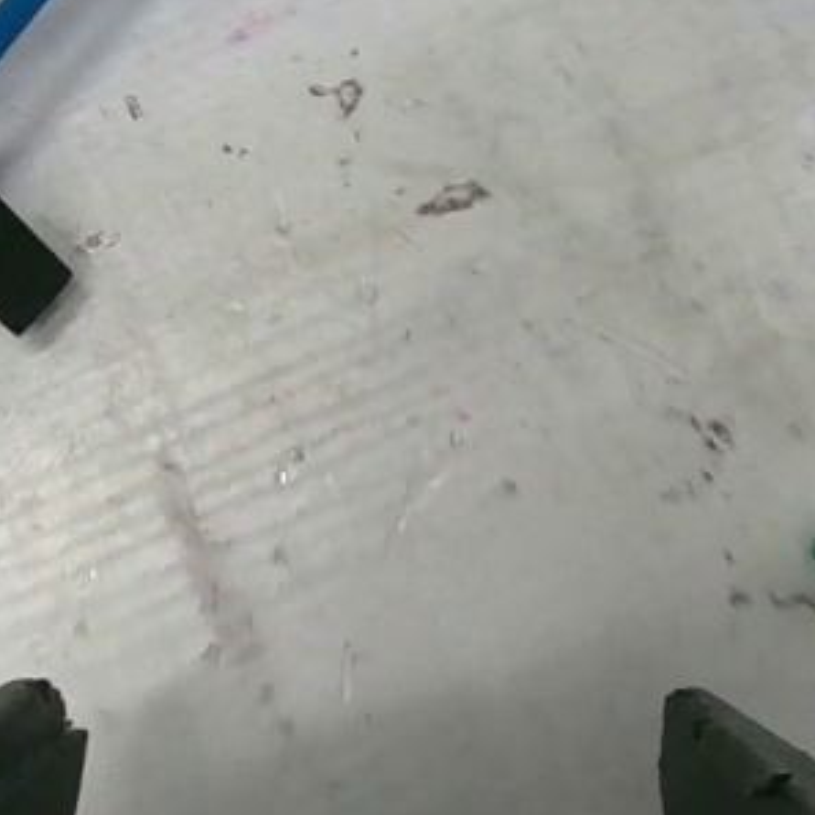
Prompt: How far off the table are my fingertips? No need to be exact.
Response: The tips are 3 centimeters up.

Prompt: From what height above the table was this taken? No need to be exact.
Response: The camera is at 18 centimeters.

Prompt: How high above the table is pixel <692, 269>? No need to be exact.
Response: It's 0 centimeters up.

